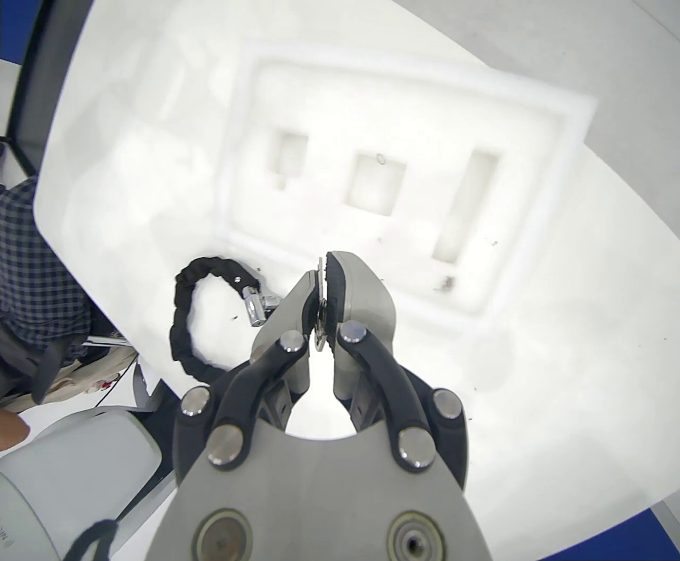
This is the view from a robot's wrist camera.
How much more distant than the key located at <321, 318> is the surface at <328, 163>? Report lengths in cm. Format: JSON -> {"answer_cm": 12.9}
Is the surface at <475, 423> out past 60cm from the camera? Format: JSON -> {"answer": false}
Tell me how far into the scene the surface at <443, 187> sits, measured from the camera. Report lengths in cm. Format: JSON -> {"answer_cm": 21.8}
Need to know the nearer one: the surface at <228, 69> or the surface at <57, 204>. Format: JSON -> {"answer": "surface at <228, 69>"}
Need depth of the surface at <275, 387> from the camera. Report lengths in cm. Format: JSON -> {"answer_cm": 7.6}
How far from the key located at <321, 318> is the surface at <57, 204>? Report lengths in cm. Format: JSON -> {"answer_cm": 60.1}
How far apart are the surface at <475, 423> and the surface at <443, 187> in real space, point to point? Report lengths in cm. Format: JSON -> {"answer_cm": 26.2}
